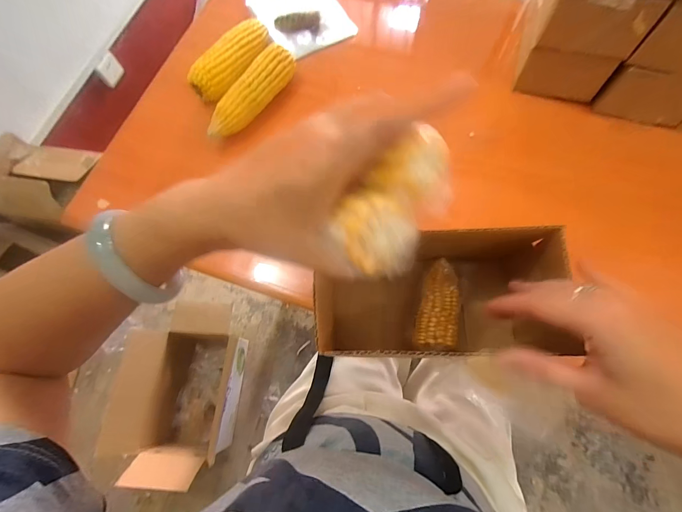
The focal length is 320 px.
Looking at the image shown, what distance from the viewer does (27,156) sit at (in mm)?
939

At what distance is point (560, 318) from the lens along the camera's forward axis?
0.213 meters

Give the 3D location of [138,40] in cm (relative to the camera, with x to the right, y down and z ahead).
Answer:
(-78.9, -83.9, 126.1)

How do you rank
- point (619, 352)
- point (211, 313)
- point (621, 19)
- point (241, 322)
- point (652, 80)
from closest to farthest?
point (619, 352)
point (621, 19)
point (652, 80)
point (211, 313)
point (241, 322)

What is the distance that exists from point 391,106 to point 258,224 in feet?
1.290

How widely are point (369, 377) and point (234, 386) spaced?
60.4 cm

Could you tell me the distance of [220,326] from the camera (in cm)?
96.1

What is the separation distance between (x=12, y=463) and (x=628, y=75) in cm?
69.5

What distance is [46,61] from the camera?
1.050 m

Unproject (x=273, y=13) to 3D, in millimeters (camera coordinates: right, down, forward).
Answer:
(-115, -416, 555)

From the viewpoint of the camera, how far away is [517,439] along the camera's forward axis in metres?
0.957

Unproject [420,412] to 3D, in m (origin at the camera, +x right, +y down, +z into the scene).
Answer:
(0.119, 0.236, 0.486)

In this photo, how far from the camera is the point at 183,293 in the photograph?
3.647ft

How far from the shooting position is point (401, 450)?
1.224 ft

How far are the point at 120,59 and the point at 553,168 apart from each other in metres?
1.510

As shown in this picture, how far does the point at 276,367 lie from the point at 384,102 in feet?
2.837

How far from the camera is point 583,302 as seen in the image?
0.211 meters

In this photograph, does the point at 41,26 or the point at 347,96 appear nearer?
the point at 347,96

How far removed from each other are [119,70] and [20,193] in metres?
0.567

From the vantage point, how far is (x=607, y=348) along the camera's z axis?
19.1 cm

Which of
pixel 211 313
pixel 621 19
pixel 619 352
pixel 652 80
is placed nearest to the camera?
pixel 619 352

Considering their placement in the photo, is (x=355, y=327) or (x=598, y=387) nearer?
(x=598, y=387)

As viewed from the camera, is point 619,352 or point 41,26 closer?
point 619,352
